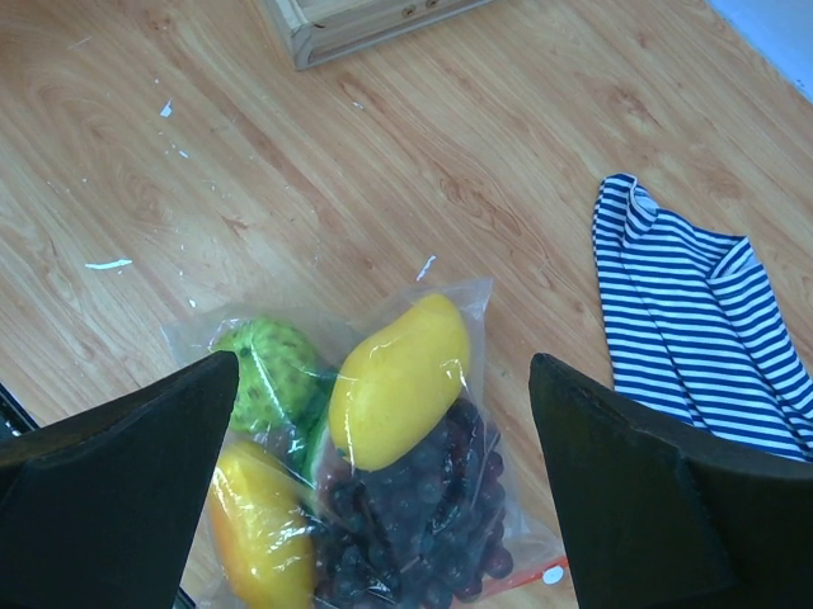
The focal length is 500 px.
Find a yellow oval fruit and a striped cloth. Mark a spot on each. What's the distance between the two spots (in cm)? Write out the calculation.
Yellow oval fruit: at (402, 377), depth: about 28.6 cm
Striped cloth: at (701, 349), depth: about 40.3 cm
Difference in the image plane: about 24.6 cm
Depth difference = 40.3 - 28.6 = 11.7 cm
Total distance = sqrt(difference in the image plane^2 + depth difference^2) = sqrt(24.6^2 + 11.7^2) = 27.2 cm
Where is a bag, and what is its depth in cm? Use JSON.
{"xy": [376, 500], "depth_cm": 28.6}
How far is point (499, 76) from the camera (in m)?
0.454
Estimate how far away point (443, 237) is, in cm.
41.9
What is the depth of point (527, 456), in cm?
39.4
